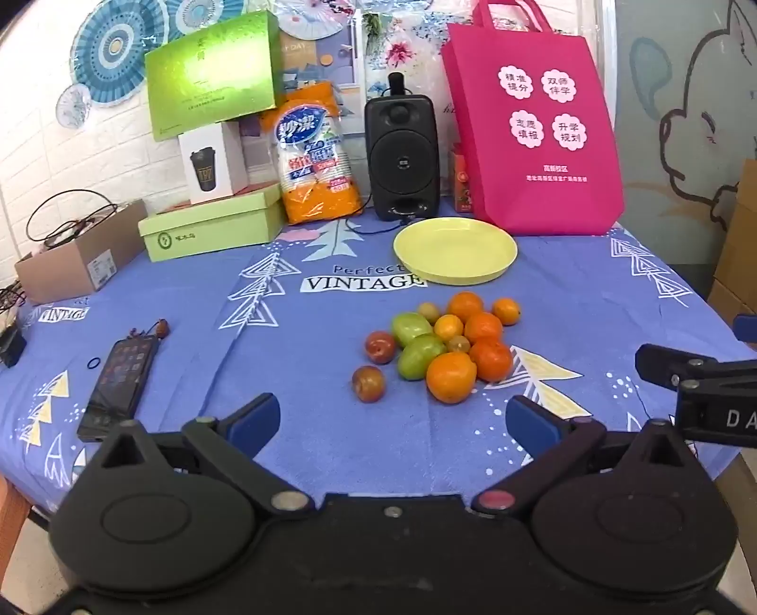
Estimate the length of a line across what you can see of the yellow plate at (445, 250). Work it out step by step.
Real span ≈ 18.4 cm
Opposite edges: (394, 251), (516, 251)
Apparent span = 516 - 394 = 122 px
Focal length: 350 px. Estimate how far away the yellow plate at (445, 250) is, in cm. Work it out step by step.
Distance from the camera = focal length × real span / apparent span = 350 × 18.4 / 122 = 52.8 cm
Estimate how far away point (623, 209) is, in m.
0.55
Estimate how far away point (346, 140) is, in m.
0.68
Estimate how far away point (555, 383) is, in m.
0.30
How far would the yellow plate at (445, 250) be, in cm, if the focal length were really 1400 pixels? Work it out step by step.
Distance from the camera = focal length × real span / apparent span = 1400 × 18.4 / 122 = 211.1 cm
